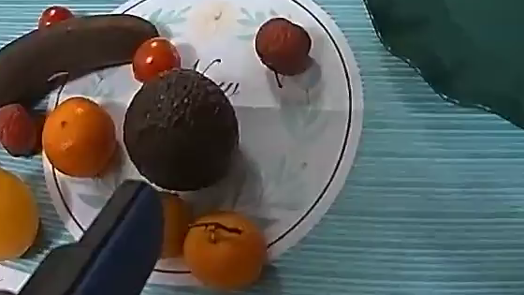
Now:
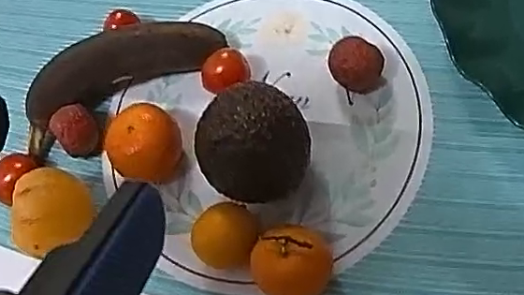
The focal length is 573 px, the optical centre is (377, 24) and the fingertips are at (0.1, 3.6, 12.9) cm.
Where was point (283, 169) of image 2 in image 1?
[211, 155]
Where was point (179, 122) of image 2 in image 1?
[112, 115]
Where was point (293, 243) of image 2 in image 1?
[222, 229]
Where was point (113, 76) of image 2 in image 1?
[49, 73]
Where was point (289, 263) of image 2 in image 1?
[222, 250]
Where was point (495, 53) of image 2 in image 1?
[423, 29]
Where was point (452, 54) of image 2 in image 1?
[379, 32]
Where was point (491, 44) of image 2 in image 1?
[419, 19]
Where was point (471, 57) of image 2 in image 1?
[398, 34]
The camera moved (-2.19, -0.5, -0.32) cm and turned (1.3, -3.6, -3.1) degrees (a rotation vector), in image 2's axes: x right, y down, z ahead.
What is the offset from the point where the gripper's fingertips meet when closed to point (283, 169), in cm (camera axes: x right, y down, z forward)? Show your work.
Same point in image 1: (211, 155)
Lens distortion: too large to triangulate
Depth ≈ 26.5 cm
Right of the camera ≈ -4.5 cm
Down from the camera ≈ 6.9 cm
Offset = (right, down, depth) - fingertips = (-4.5, 6.9, 26.5) - (0.1, 3.6, 12.9) = (-4.6, 3.3, 13.6) cm
If I closed now, would that point be between the fingertips? no
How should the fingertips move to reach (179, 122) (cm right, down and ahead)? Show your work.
Same point in image 1: (112, 115)
Lens distortion: too large to triangulate
Depth ≈ 33.0 cm
Right of the camera ≈ -12.1 cm
Down from the camera ≈ 5.9 cm
Offset = (right, down, depth) - fingertips = (-12.1, 5.9, 33.0) - (0.1, 3.6, 12.9) = (-12.2, 2.3, 20.1) cm
If I closed now, would that point be between the fingertips? no
